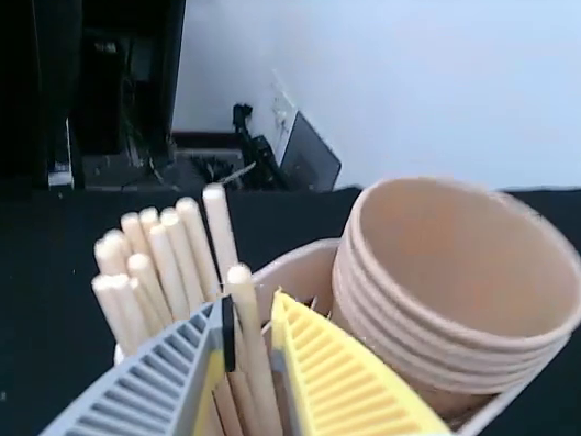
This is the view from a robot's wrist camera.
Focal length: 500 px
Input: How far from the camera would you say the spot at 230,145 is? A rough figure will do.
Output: 176 centimetres
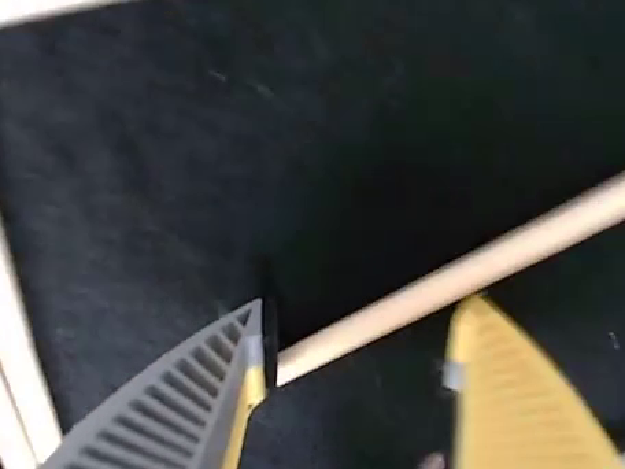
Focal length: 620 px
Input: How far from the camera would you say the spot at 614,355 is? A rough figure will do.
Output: 13 centimetres
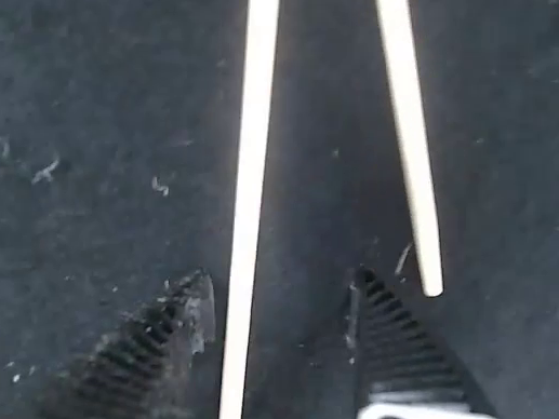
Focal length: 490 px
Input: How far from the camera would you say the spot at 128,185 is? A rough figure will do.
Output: 11 centimetres
